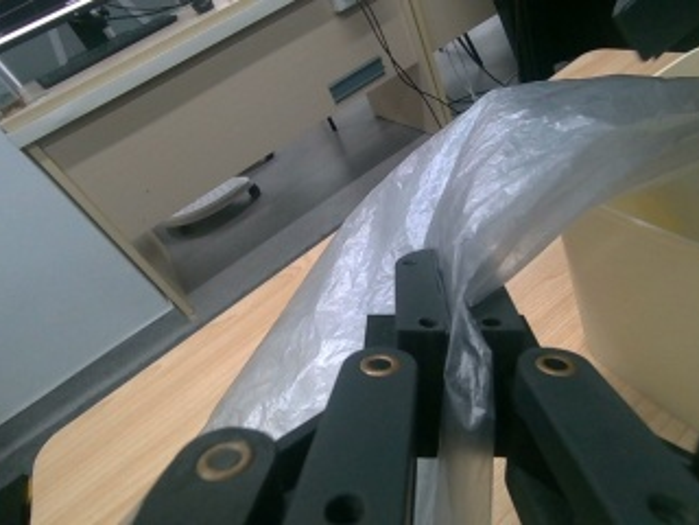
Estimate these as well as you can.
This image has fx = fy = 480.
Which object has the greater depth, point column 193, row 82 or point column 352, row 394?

Point column 193, row 82.

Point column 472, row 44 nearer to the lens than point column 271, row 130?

No.

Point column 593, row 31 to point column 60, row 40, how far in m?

1.82 m.

